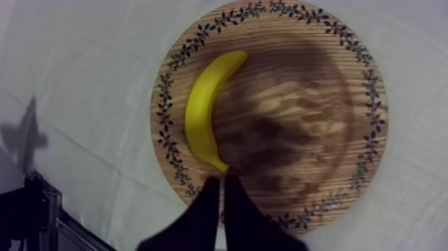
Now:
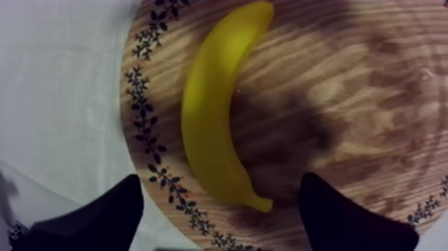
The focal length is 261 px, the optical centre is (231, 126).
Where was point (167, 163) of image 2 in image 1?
[171, 132]
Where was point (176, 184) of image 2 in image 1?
[173, 146]
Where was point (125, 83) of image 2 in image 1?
[159, 81]
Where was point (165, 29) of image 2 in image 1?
[189, 55]
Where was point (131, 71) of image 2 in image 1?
[164, 75]
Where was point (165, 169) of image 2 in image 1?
[168, 136]
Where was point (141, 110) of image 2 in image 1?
[164, 98]
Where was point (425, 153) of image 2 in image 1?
[335, 156]
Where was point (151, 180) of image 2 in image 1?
[158, 141]
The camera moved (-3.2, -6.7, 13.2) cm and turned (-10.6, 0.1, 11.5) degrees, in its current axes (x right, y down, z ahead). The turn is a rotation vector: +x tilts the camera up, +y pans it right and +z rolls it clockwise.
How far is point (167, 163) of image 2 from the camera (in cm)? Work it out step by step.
Match in image 1: (171, 132)
Lens distortion: small
Corrected for the turn = (171, 132) rotated by (10.6, -0.1, -11.5) degrees = (168, 96)
Disparity in y = 96 - 163 = -67 px
Pixels from centre = 96 - 126 = -30 px
Depth = (focal length * move down - pixels from centre * move ahead) / disparity = (261 * (-6.7) - (-30) * 13.2) / (-67) = (-1748.7 - (-396)) / (-67) = -1352.7 / (-67) = 20.2 cm
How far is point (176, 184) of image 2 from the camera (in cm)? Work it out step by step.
Match in image 1: (173, 146)
Lens distortion: small
Corrected for the turn = (173, 146) rotated by (10.6, -0.1, -11.5) degrees = (173, 109)
Disparity in y = 109 - 184 = -75 px
Pixels from centre = 109 - 126 = -17 px
Depth = (focal length * move down - pixels from centre * move ahead) / disparity = (261 * (-6.7) - (-17) * 13.2) / (-75) = (-1748.7 - (-224.4)) / (-75) = -1524.3 / (-75) = 20.3 cm
